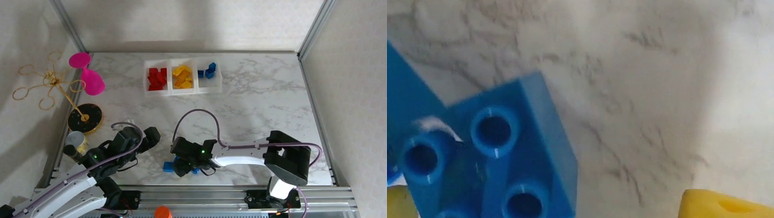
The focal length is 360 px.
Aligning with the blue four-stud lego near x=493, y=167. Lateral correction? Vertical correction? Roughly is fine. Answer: 1cm to the left / 2cm up
